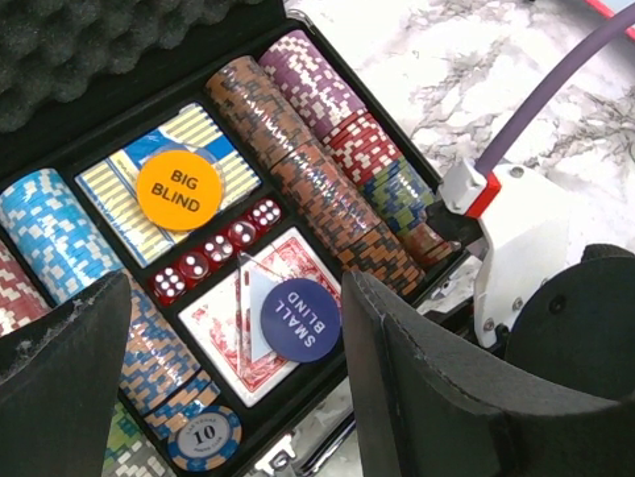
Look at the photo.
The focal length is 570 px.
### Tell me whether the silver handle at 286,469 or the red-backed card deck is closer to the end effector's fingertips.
the red-backed card deck

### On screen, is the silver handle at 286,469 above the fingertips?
no

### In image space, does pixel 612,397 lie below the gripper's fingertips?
yes

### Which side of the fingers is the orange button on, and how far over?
0.043 m left

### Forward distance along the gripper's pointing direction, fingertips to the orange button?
roughly 0.143 m

